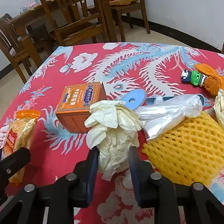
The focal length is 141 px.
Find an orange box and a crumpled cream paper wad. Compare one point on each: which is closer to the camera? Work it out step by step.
Orange box: pixel (81, 105), depth ≈ 14.5 cm
Crumpled cream paper wad: pixel (112, 136), depth ≈ 11.7 cm
Compare the depths: 11.7 < 14.5
Closer: crumpled cream paper wad
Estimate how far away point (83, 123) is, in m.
0.156
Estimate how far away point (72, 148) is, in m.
0.168
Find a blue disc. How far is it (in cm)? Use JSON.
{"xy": [134, 99], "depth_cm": 19.1}
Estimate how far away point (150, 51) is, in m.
0.264
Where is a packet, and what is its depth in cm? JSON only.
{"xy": [20, 130], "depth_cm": 13.1}
